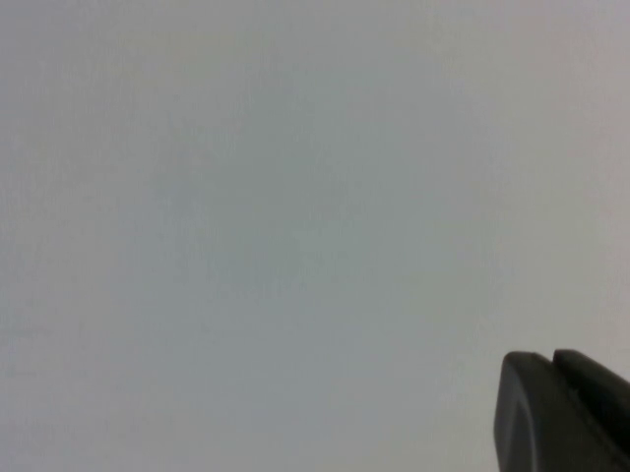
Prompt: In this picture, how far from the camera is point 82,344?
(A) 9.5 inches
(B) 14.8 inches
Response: (B) 14.8 inches

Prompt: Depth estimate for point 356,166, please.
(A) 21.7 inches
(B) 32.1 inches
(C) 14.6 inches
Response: (C) 14.6 inches

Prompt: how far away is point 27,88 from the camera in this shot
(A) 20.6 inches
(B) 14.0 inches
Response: (B) 14.0 inches

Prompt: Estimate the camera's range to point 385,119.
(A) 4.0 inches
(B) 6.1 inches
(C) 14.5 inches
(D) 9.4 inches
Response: (C) 14.5 inches

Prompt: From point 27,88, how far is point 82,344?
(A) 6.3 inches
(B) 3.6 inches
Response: (A) 6.3 inches

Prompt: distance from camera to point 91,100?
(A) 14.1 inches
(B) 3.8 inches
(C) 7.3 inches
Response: (A) 14.1 inches

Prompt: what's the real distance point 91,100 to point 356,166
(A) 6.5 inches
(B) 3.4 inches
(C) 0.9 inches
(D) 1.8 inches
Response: (A) 6.5 inches

